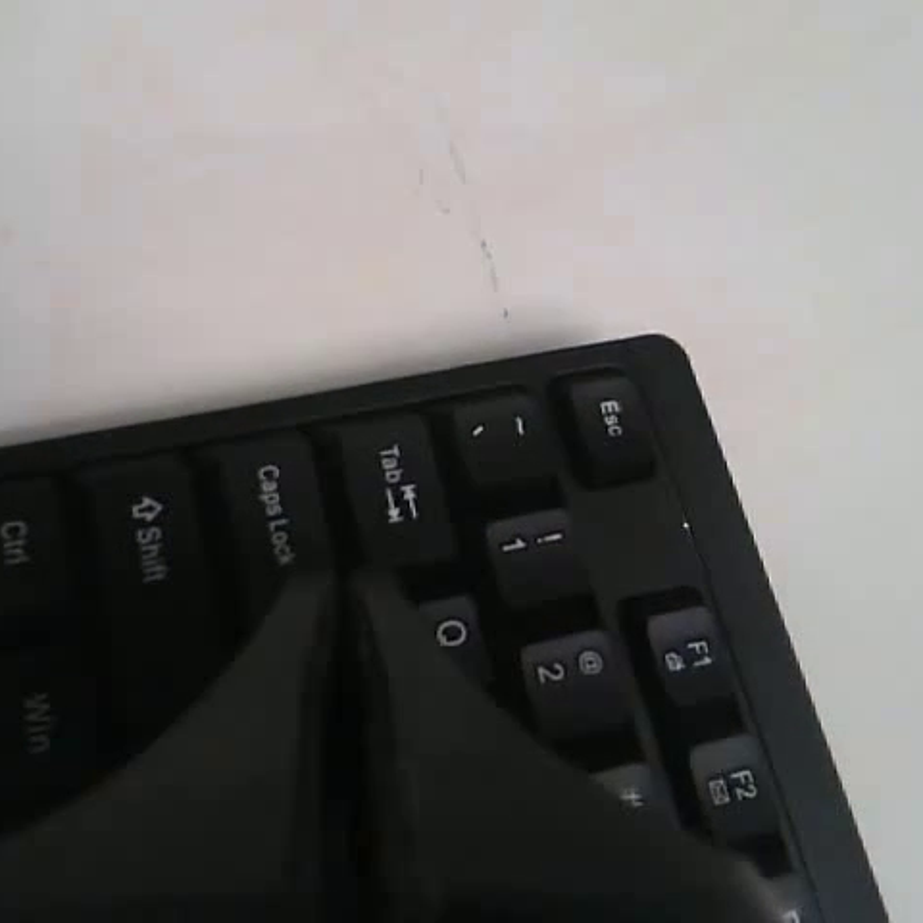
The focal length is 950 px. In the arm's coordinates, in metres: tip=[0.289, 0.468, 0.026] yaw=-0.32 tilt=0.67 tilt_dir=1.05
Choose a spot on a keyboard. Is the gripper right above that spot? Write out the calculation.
Keyboard: at (43, 597)
Spot straight below the gripper: (294, 691)
Error right in the picture ≈ -0.039 m
Error up in the picture ≈ 0.012 m
Picture right, in the arm's axes = (cos(yaw), sin(yaw)) = (cos(-0.32), sin(-0.32)) = (0.949, -0.315)
Picture up, in the arm's axes = (-sin(yaw), cos(yaw)) = (0.315, 0.949)
Move = error right × picture right + error up × picture up = -0.039 × (0.949, -0.315) + 0.012 × (0.315, 0.949) = (-0.033, 0.024) m
Target = tip + move = (0.289, 0.468) + (-0.033, 0.024) = (0.256, 0.492) m
Distance to move = √((-0.033)² + 0.024²) = 0.041 m
Lined up (within 0.02 m)? 0.041 ≥ 0.02, so no
